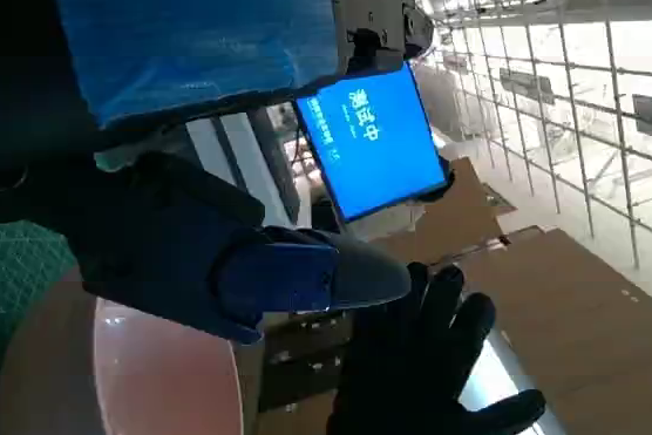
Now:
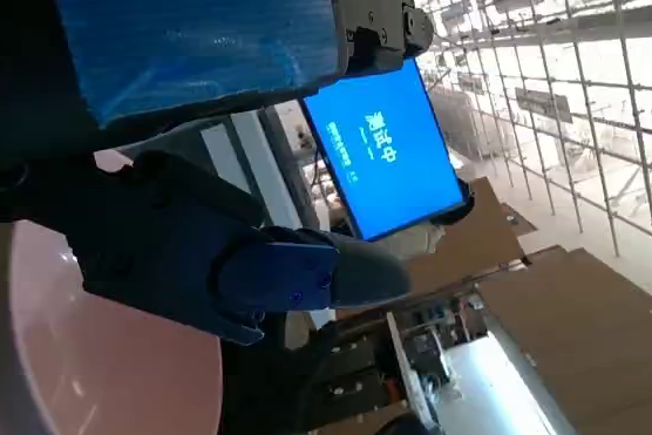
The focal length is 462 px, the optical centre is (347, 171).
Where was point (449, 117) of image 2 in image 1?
[433, 95]
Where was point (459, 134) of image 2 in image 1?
[441, 112]
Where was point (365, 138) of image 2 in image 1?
[347, 116]
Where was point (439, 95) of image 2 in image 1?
[423, 73]
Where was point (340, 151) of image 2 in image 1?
[322, 129]
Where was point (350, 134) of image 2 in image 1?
[332, 111]
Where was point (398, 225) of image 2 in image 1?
[379, 205]
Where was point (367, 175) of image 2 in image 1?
[349, 153]
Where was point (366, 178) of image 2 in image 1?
[348, 157]
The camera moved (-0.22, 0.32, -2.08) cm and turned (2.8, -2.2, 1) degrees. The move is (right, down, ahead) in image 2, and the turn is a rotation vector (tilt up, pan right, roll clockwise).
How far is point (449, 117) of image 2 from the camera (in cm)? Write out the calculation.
Match in image 1: (433, 95)
Lens distortion: small
Corrected for the turn = (433, 95) rotated by (-2.8, 2.2, -1) degrees = (450, 116)
Shift in x = 450 - 449 = 1 px, too small to triangulate
Depth by eye ~ 631.9 cm
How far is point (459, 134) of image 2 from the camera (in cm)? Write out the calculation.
Match in image 1: (441, 112)
Lens distortion: small
Corrected for the turn = (441, 112) rotated by (-2.8, 2.2, -1) degrees = (458, 133)
Shift in x = 458 - 459 = -1 px, too small to triangulate
Depth by eye ~ 638.9 cm
